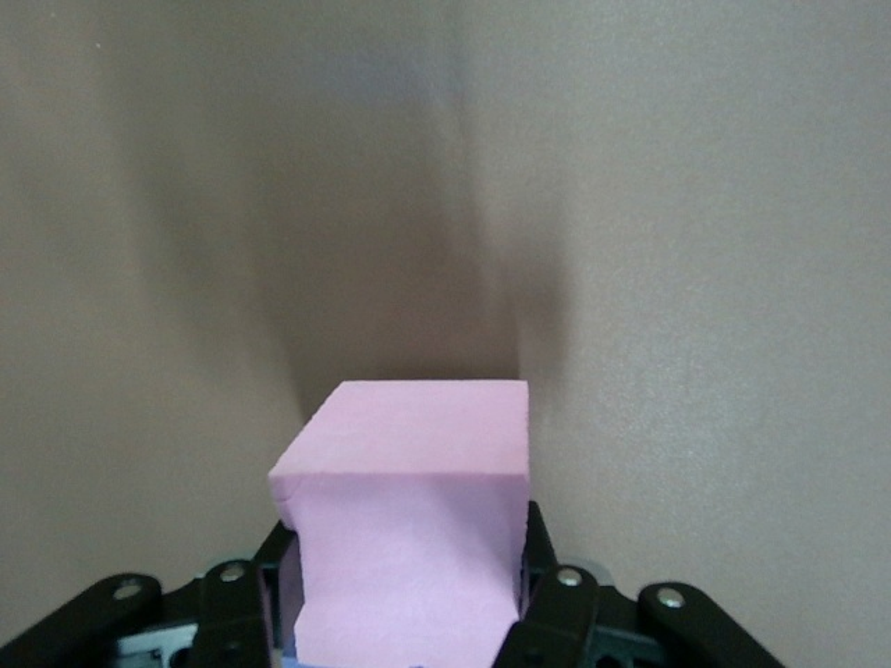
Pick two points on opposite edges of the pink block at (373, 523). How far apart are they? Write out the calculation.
Real size ~ 5.6 cm
Edge pixels: (286, 523), (524, 523)
Apparent size = 524 - 286 = 238 px
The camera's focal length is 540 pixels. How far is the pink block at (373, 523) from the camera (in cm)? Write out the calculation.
Depth = focal length * real size / apparent size = 540 * 5.6 / 238 = 12.7 cm
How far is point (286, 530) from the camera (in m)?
0.138
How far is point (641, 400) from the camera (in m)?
0.176
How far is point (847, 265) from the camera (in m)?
0.157
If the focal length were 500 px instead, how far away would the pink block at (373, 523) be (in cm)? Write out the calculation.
Depth = focal length * real size / apparent size = 500 * 5.6 / 238 = 11.8 cm
